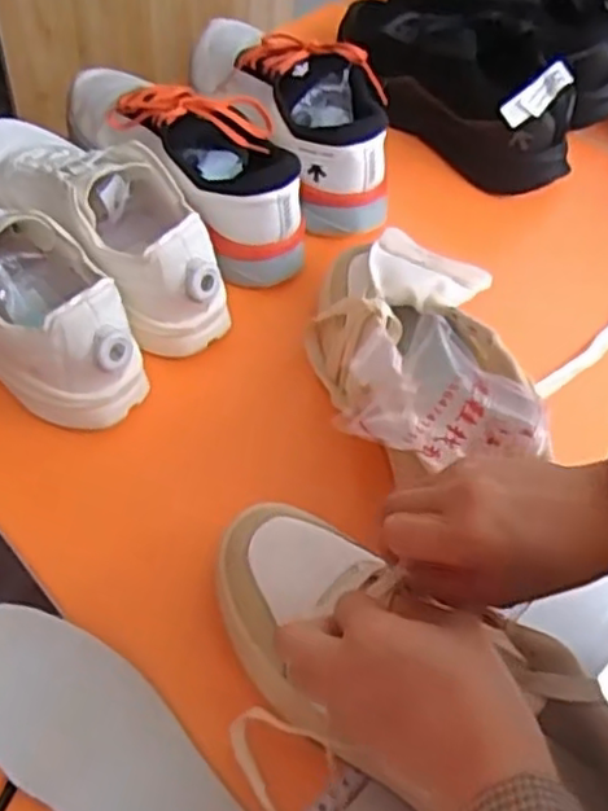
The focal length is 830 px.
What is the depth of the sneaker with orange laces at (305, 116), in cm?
76.3
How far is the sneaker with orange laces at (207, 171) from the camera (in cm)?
72.3
